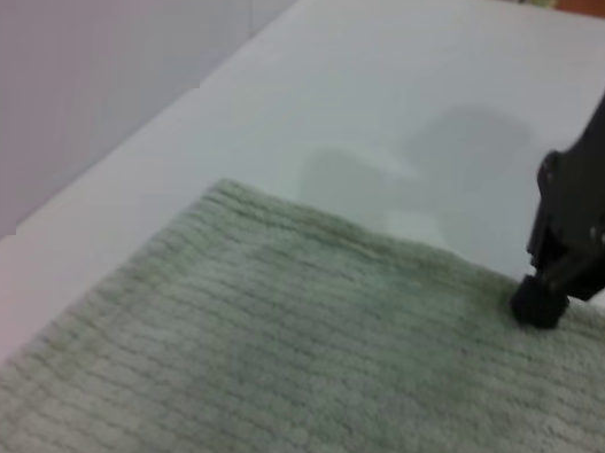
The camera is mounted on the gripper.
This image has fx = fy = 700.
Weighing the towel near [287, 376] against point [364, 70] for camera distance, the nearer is the towel near [287, 376].
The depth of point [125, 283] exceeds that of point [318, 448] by 0.061 m.
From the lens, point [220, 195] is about 0.394 m away.
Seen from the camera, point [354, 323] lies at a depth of 0.330 m.
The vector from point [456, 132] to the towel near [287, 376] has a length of 0.234 m.
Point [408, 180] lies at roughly 0.426 m from the camera.
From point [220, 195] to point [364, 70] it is 0.194 m.
